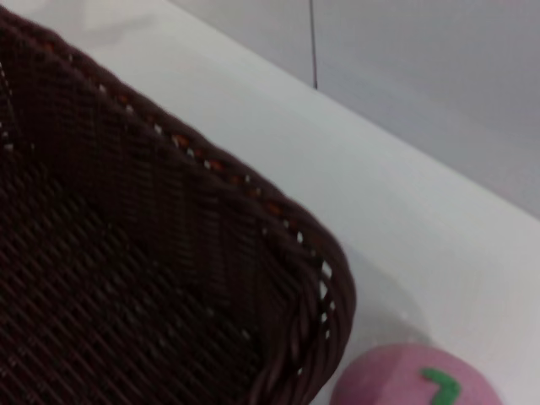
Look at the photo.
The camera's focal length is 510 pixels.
Input: Check: the surface at (141, 246) nearer than 10 cm to camera? (yes/no)
Output: no
Input: Tell me which of the surface at (248, 33) and the surface at (257, 162) is more distant from the lens.
Output: the surface at (248, 33)
Input: Tell me the distance from the camera to the surface at (234, 269). [centimetres]
Output: ~22.4 cm
Input: Which one is more distant from the lens: the surface at (396, 142) or the surface at (526, 120)?
Output: the surface at (396, 142)
Input: Say the depth of the surface at (348, 143). [centimetres]
Output: ~33.8 cm
Input: Please compute the straight-line distance between the surface at (234, 269) and the surface at (248, 33). [centimetres]
Output: ~23.4 cm
Input: Now find how far the surface at (257, 162) is from the surface at (526, 120). [centimetres]
Output: ~15.9 cm
